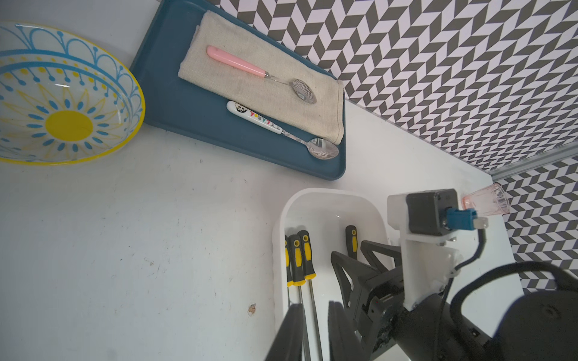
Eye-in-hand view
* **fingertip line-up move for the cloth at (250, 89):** Left by 8.2 centimeters; up by 7.7 centimeters
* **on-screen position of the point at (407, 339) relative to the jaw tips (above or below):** Below
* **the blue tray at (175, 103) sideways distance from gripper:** Left by 17.4 centimeters
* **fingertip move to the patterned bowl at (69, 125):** Left by 24.9 centimeters; up by 4.9 centimeters; forward by 16.1 centimeters
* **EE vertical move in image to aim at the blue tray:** Up
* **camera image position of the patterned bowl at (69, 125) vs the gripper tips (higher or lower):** Higher
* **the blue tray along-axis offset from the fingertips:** 23.7 centimeters
